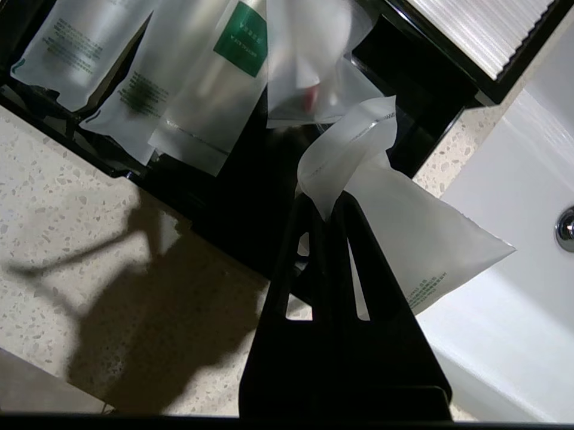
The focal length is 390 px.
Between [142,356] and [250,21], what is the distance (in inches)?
8.47

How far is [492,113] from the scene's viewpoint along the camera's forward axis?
0.881ft

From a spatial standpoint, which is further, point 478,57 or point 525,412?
point 525,412

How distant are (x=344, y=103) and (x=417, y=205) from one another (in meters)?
0.100

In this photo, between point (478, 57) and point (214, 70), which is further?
point (214, 70)

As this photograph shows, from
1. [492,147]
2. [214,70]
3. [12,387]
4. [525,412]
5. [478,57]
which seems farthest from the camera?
[12,387]

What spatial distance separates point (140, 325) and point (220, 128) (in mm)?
138

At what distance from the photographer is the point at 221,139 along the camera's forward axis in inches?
8.75

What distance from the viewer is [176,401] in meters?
0.263

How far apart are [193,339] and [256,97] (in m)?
0.161

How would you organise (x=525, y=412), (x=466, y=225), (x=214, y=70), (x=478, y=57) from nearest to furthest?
(x=466, y=225)
(x=478, y=57)
(x=214, y=70)
(x=525, y=412)

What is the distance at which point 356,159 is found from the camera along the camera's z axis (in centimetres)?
13.4

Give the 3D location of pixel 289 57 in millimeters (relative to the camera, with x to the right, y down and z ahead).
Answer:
(1, -86, 213)

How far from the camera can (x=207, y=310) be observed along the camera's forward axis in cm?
25.7

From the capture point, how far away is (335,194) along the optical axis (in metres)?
0.134

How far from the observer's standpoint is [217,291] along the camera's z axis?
10.06 inches

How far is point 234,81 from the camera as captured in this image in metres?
0.215

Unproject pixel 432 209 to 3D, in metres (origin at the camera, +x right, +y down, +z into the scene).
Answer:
(0.051, -0.002, 0.135)

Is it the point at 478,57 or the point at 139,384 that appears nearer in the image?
the point at 478,57

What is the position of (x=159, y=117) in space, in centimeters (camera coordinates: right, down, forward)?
(-6.9, -5.2, 21.0)

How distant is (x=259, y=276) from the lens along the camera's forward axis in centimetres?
25.7

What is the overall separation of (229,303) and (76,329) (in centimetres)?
9.8

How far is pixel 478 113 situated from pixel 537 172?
22.5 centimetres
